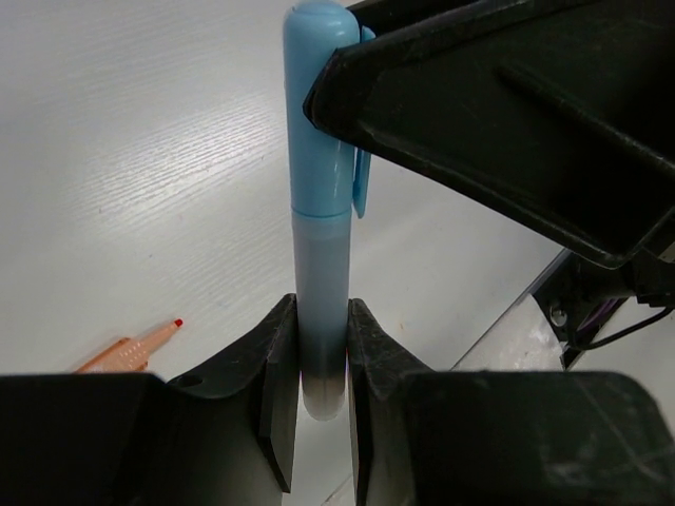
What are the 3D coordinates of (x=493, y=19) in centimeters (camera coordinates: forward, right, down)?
(6.8, 2.5, -4.0)

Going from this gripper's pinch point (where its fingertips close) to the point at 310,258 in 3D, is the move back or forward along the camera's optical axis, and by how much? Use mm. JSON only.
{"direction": "back", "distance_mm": 49}

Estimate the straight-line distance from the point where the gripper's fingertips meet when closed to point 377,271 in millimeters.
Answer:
249

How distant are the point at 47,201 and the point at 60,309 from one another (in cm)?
7.5

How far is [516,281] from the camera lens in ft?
1.585

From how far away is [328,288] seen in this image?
0.345 ft

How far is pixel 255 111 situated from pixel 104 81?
117mm

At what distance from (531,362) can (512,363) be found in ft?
0.105

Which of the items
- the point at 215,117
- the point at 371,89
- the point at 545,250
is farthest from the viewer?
the point at 545,250

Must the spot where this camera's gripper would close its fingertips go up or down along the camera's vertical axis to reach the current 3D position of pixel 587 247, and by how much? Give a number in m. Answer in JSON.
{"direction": "up", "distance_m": 0.019}

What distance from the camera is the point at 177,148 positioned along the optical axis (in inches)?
12.88

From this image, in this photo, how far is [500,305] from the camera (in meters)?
0.465

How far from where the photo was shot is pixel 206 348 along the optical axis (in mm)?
313

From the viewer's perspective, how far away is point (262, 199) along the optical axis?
0.353m

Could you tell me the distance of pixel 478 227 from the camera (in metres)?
0.468

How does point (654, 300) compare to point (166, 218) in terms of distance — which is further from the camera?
point (654, 300)

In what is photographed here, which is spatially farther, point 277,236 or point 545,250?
point 545,250

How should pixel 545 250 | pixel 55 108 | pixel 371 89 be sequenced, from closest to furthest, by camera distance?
pixel 371 89 → pixel 55 108 → pixel 545 250

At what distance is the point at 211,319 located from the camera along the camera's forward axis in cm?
31.8

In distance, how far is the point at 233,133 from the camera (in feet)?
1.151

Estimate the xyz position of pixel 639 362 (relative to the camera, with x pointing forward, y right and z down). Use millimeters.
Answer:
(569, 417, 144)

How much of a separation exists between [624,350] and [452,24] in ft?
2.084

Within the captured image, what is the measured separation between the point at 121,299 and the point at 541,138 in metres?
0.292

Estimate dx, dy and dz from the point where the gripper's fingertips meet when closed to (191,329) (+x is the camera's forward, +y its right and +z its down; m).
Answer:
(0.161, -0.107, 0.037)

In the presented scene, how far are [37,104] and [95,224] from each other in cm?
9.2

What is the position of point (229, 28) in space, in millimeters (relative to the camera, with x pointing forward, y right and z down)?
(365, -99, -205)

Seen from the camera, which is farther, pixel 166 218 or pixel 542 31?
pixel 166 218
